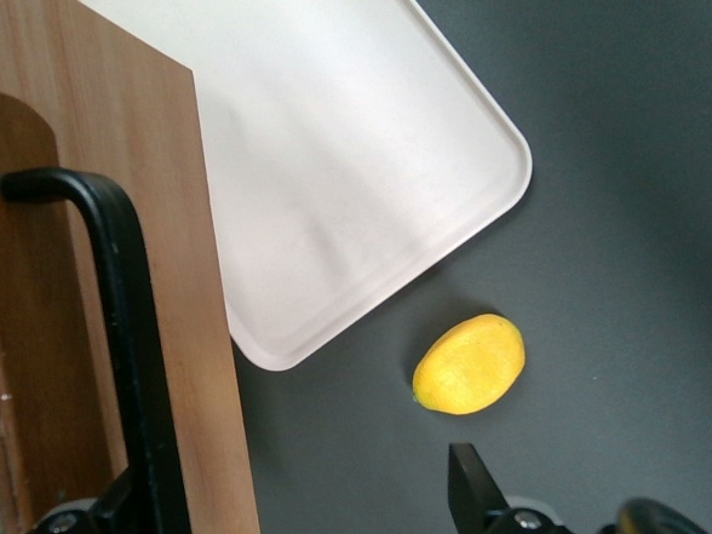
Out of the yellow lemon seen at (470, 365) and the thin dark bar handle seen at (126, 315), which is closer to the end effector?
the thin dark bar handle
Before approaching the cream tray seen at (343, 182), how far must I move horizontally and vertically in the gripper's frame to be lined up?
0.014 metres right, 0.110 metres up
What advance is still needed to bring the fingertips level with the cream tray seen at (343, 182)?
0.217 metres
